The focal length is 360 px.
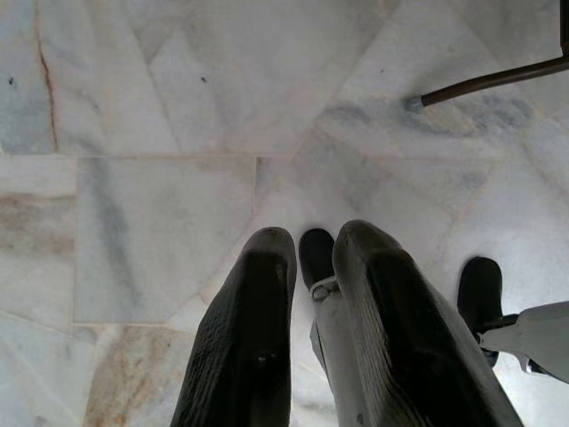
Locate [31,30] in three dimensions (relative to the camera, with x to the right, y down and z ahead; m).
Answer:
(-0.502, -0.356, 0.693)

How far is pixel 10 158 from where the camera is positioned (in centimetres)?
68.5

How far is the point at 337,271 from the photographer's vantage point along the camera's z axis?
3.97 inches

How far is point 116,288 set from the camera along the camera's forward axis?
0.670 metres

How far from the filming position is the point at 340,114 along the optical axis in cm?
67.2

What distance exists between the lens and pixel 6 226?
0.681 meters

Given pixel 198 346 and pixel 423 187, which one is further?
pixel 423 187

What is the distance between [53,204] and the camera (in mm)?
680

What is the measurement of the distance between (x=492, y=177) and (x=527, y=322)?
291mm

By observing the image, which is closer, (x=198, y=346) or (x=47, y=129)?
(x=198, y=346)

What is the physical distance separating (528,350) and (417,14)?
0.599 metres

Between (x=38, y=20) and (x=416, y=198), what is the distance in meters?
0.802

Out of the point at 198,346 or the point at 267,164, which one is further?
the point at 267,164

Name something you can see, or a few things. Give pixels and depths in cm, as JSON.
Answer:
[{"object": "floor tiles", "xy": [133, 133], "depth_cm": 68.1}]

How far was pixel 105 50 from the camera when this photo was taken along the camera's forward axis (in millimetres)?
688

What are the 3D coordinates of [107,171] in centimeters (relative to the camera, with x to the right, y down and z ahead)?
(-34.6, -8.1, 68.0)

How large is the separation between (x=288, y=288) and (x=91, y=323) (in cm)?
72.6

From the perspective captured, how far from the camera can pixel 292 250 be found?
9.6 cm
